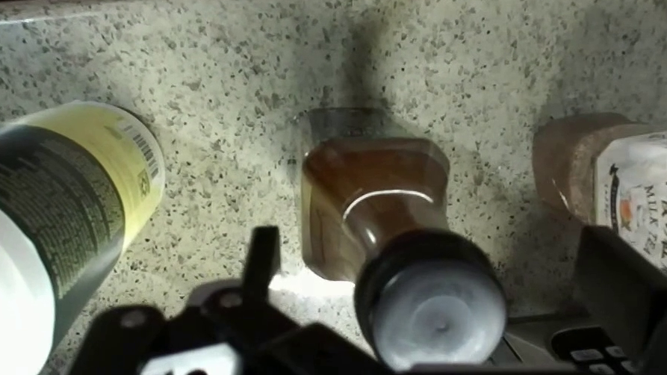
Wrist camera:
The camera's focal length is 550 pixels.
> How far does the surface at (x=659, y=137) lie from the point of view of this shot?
27.4 cm.
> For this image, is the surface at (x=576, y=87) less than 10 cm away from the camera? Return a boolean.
False
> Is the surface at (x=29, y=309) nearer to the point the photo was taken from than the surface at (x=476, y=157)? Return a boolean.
True
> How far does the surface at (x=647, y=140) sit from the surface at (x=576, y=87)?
9.6 cm.
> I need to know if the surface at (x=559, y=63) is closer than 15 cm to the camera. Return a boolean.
False
